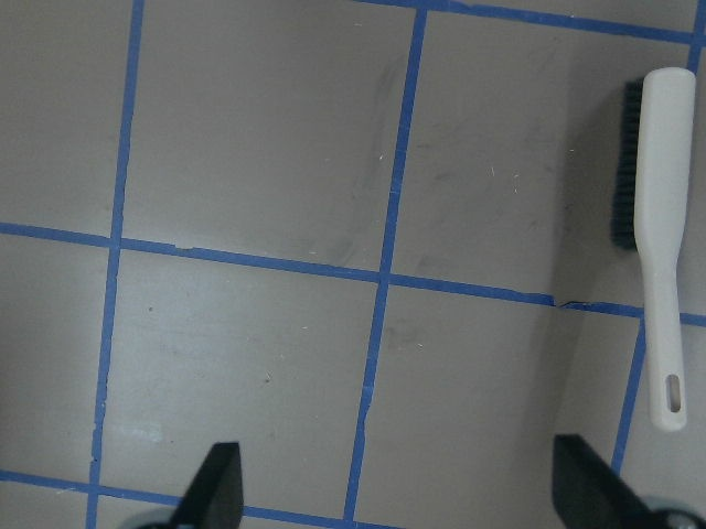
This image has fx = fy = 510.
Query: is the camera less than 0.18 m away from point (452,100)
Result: No
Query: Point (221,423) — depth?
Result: About 47.6 cm
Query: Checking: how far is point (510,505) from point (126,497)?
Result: About 36.3 cm
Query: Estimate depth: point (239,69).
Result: About 44.2 cm
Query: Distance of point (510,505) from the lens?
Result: About 47.8 cm
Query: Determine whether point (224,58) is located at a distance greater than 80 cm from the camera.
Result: No
